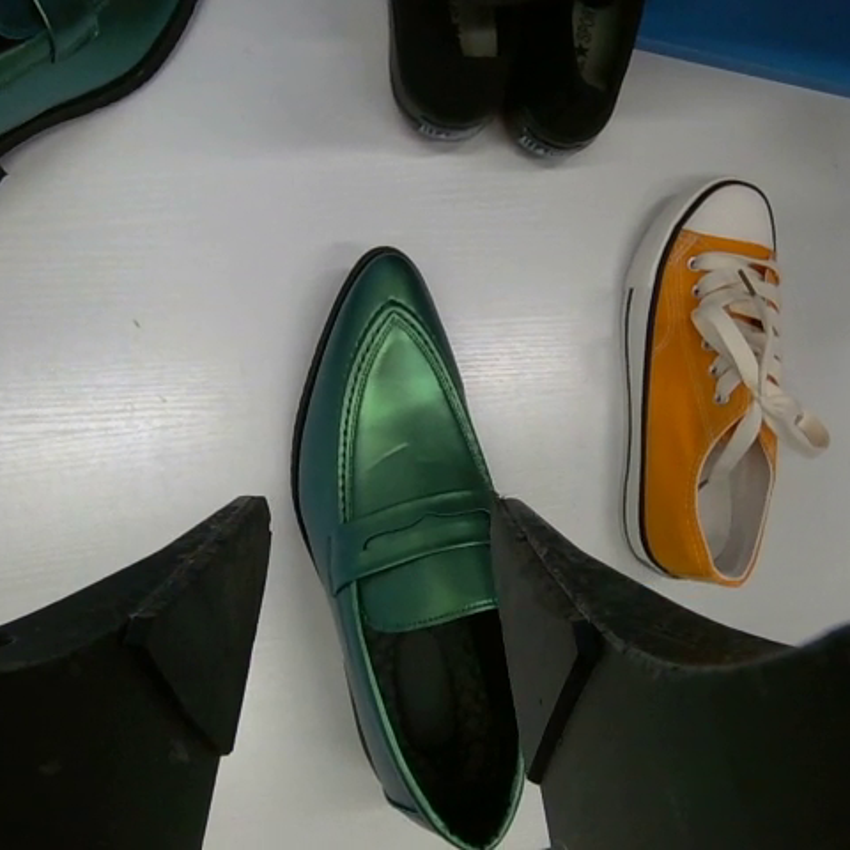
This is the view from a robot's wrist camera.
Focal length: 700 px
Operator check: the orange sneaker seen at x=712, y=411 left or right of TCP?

Right.

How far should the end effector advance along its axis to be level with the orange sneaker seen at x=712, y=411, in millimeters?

171 millimeters.

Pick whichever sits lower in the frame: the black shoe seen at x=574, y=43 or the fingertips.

The fingertips.

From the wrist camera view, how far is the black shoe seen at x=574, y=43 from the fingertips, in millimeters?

315 millimeters.

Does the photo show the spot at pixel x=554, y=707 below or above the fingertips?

Below.

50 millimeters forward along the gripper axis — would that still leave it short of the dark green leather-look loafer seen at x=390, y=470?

Yes.

